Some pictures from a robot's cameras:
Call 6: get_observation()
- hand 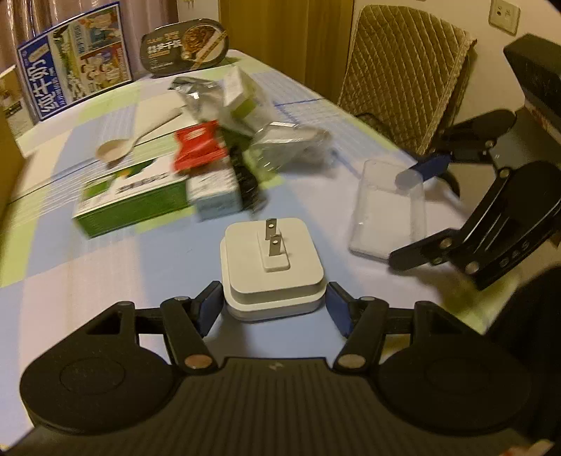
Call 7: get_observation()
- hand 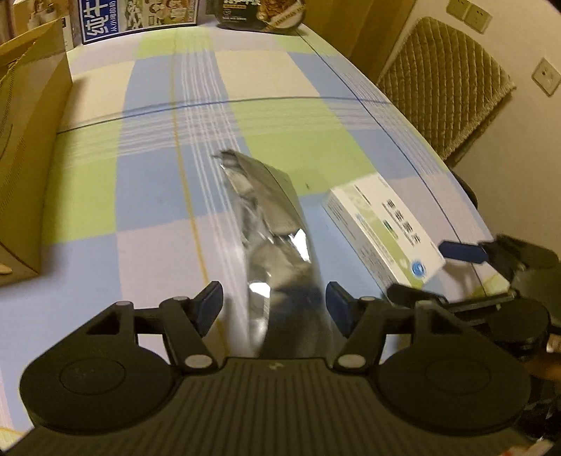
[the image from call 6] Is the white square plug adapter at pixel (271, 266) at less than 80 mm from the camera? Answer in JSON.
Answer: {"estimate": false}
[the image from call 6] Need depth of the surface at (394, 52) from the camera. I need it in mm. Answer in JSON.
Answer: {"estimate_mm": 614}
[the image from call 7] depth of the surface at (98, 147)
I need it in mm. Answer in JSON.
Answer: {"estimate_mm": 240}
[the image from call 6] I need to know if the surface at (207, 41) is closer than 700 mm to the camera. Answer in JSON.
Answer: {"estimate": true}
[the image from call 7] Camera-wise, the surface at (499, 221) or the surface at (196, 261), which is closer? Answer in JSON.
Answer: {"estimate": "surface at (196, 261)"}
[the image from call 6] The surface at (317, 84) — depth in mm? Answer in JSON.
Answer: {"estimate_mm": 909}
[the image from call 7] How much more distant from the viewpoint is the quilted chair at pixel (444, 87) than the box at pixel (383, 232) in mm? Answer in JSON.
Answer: {"estimate_mm": 406}
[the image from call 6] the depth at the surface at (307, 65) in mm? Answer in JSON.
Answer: {"estimate_mm": 827}
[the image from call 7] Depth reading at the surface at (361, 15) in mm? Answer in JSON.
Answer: {"estimate_mm": 656}
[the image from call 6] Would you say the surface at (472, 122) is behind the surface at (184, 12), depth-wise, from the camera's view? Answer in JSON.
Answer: {"estimate": false}
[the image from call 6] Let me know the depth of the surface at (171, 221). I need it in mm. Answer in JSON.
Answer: {"estimate_mm": 221}
